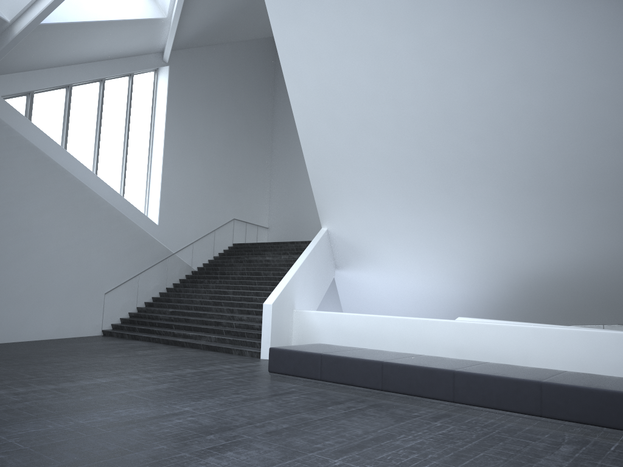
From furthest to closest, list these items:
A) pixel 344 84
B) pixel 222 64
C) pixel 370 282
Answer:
pixel 222 64, pixel 370 282, pixel 344 84

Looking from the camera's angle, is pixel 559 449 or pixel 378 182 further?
pixel 378 182

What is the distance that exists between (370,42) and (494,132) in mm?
3224

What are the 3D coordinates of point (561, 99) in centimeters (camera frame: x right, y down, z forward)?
(455, -244, 980)

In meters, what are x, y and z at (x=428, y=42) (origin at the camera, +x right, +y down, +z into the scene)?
(2.30, -3.75, 10.60)

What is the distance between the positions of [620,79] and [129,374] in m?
9.74

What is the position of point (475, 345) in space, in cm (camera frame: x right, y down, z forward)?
(339, 231, 1115)

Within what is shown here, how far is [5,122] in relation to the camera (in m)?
13.5

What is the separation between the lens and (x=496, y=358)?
10852 millimetres

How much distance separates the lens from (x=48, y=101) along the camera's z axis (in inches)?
609

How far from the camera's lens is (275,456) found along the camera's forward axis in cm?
513

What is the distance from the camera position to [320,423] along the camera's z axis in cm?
651

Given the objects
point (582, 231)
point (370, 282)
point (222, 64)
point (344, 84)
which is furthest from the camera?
point (222, 64)

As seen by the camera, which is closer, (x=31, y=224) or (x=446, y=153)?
(x=446, y=153)

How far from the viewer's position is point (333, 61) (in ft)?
40.9

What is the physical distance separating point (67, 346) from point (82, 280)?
295cm

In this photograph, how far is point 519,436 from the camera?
625cm

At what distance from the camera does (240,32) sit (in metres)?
23.2

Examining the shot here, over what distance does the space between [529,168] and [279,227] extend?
16455 millimetres

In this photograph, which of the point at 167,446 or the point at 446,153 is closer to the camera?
the point at 167,446

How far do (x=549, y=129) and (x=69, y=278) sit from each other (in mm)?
12948

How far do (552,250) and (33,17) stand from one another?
41.2 feet

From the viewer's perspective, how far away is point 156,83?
1979 centimetres
